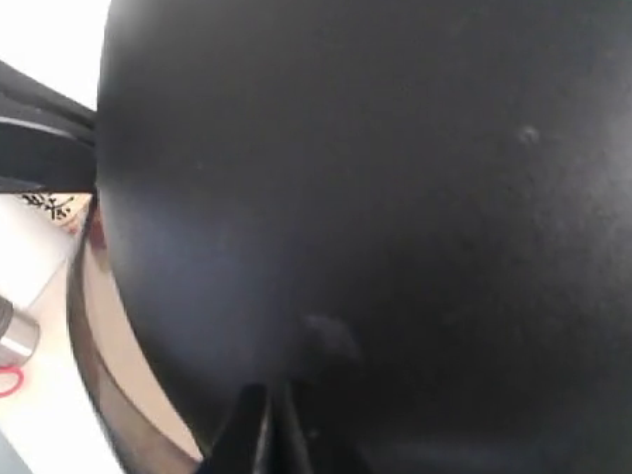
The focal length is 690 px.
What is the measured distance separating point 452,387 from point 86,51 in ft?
2.838

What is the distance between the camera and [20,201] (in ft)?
2.824

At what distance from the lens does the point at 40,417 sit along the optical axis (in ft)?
2.518

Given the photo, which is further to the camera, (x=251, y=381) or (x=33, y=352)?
(x=33, y=352)

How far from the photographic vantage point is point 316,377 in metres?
0.118

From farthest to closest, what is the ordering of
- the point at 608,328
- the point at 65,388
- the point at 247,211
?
the point at 65,388
the point at 247,211
the point at 608,328

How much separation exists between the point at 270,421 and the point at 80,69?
862mm

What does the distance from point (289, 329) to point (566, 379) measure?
0.145 ft

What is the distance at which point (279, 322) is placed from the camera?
0.395ft

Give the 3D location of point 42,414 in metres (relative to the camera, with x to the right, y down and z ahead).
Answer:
(-0.308, 0.200, 0.768)

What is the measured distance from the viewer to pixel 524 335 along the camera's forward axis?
0.346ft

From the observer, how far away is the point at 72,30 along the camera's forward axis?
33.64 inches

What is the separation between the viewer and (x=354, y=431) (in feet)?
0.379

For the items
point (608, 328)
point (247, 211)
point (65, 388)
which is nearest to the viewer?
point (608, 328)

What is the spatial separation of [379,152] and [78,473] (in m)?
0.660

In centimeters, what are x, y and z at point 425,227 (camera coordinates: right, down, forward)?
(1.7, -0.2, 10.9)

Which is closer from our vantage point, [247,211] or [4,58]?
[247,211]

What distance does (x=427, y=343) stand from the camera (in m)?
0.111

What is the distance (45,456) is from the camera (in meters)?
0.718

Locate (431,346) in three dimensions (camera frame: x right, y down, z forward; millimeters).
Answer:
(18, 17, 110)

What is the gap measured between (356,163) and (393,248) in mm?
15
